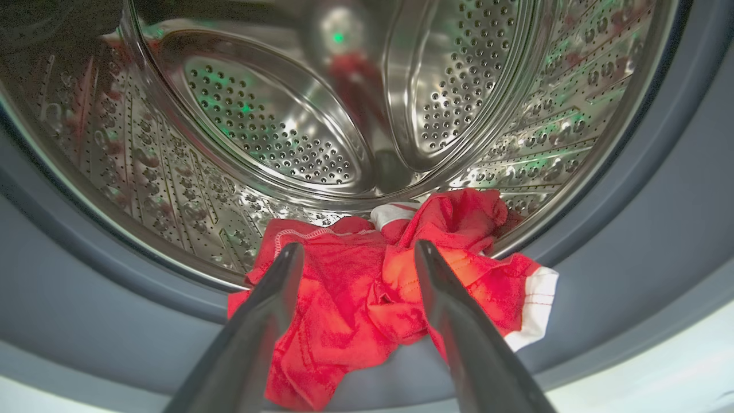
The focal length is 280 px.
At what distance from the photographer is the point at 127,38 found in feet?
0.81

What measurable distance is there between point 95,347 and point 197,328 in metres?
0.05

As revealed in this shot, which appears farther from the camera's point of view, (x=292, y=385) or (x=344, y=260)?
(x=344, y=260)

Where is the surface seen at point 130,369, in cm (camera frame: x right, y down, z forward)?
(-11.0, 8.0, 12.2)

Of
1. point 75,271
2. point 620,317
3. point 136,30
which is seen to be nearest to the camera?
point 620,317

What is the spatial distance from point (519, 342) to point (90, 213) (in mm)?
243

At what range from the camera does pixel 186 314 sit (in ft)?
0.54

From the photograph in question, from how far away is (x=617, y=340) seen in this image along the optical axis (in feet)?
0.33

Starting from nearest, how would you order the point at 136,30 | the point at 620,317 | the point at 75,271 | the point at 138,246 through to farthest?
the point at 620,317
the point at 75,271
the point at 138,246
the point at 136,30

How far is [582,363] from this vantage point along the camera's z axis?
0.11m

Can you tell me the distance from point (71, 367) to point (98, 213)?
0.295 feet

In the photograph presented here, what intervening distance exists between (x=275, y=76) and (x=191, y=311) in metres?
0.28

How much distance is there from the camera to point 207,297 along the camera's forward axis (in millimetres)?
175

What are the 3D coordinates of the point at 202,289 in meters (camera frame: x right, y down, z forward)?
(-0.106, 0.059, 0.177)

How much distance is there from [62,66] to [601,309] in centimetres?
35.9

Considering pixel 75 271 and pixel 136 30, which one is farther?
pixel 136 30

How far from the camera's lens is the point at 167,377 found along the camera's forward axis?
0.13 metres

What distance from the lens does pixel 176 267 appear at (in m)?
0.18

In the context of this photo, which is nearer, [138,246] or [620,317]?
[620,317]

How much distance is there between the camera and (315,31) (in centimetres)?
30.8

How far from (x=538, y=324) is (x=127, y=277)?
0.707ft

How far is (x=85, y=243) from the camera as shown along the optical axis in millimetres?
143

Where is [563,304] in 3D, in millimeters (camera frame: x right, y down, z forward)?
(91, 50, 126)
